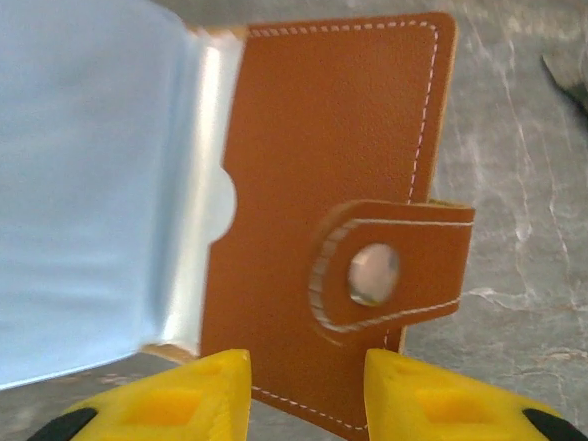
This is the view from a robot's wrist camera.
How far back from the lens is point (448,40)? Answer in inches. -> Roughly 3.4 in
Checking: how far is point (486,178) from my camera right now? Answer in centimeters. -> Roughly 11.9 cm
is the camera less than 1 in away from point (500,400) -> No
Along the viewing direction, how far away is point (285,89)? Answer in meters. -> Roughly 0.105 m
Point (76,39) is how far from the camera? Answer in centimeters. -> Roughly 12.2 cm
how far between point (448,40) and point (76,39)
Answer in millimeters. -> Roughly 109 mm
